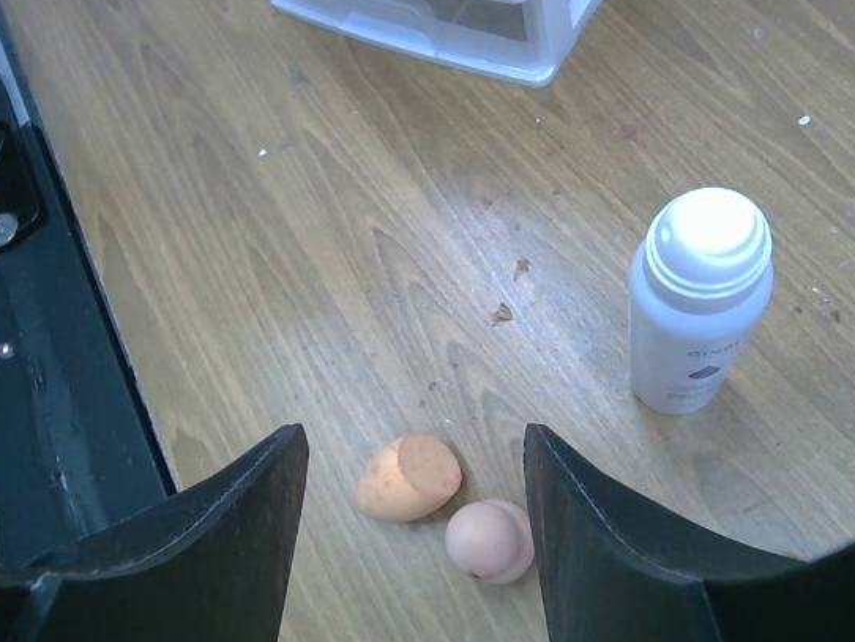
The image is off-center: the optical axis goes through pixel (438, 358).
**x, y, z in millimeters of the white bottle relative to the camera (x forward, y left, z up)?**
(167, -71, 24)

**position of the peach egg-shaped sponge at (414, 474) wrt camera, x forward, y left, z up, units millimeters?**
(293, 11, -55)

